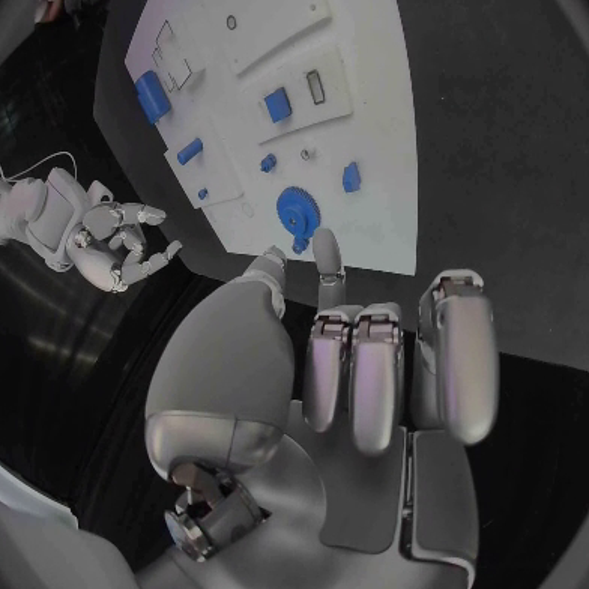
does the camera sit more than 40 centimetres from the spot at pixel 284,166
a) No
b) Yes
a
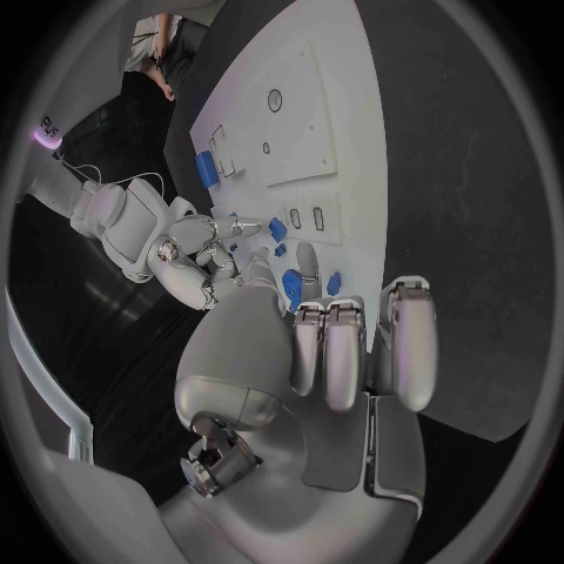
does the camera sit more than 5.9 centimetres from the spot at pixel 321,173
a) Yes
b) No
a
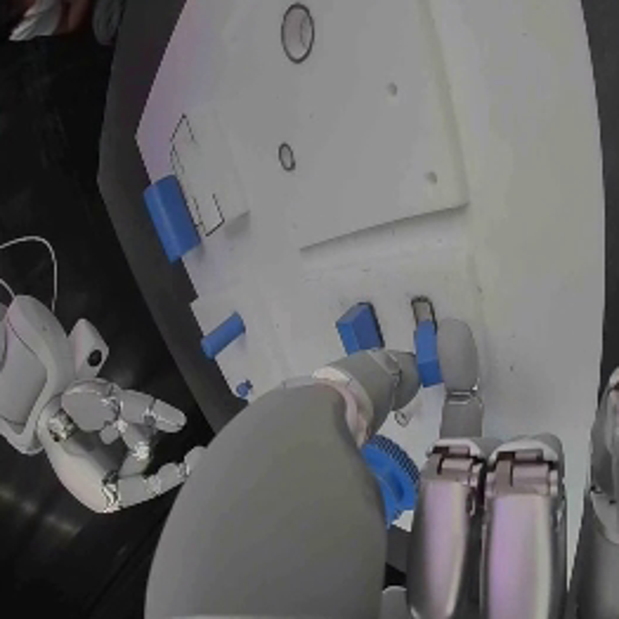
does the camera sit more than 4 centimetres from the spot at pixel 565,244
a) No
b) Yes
b
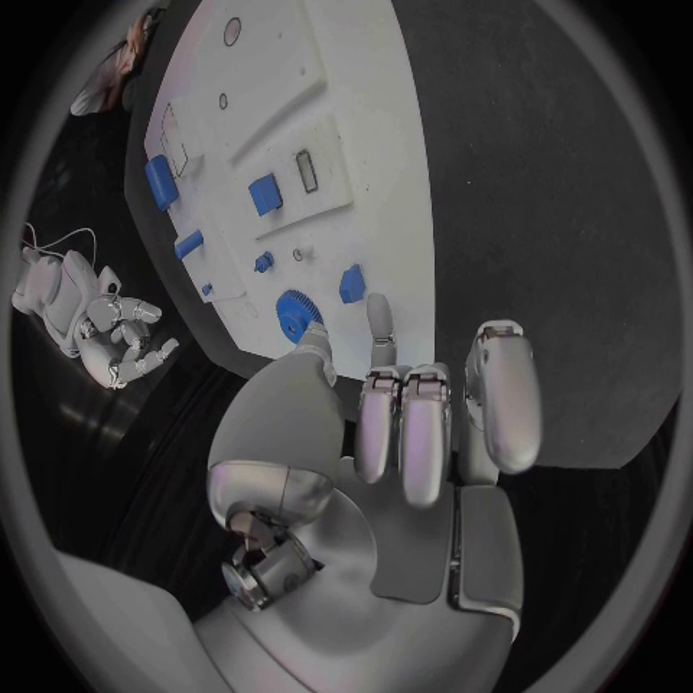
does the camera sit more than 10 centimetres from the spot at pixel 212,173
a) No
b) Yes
b
